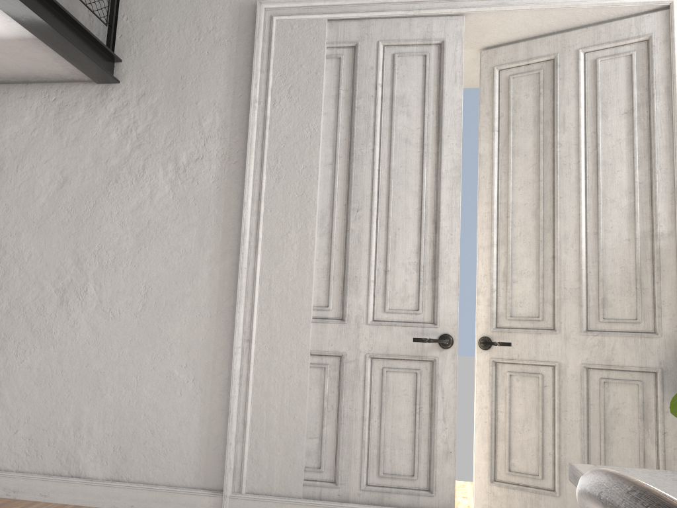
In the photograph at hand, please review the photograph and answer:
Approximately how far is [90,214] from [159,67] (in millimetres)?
974

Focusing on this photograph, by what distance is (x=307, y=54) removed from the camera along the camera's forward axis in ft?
11.2

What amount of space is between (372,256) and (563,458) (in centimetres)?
147

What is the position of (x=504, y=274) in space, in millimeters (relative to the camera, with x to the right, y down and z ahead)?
(968, 92, 3427)

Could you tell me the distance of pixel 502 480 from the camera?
328 cm

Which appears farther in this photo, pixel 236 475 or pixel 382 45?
pixel 382 45

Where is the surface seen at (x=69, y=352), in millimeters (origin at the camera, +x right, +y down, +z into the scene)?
(-1550, 541, 3381)

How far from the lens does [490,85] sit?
3.61 m

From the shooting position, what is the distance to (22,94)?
367 cm

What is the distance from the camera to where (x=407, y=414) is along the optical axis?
3082 millimetres

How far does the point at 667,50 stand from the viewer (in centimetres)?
311

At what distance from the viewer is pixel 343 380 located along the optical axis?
10.3ft

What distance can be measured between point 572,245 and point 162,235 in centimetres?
232

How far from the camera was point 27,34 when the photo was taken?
120 inches

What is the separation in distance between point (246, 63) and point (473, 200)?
40.3 meters

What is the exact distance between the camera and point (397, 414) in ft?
10.1

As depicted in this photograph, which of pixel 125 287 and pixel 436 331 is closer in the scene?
pixel 436 331

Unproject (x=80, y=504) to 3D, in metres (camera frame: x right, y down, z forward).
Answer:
(-1.42, 1.35, 3.22)

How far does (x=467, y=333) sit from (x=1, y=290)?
1644 inches

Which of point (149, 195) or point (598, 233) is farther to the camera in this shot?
point (149, 195)

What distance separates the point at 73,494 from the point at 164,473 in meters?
0.53
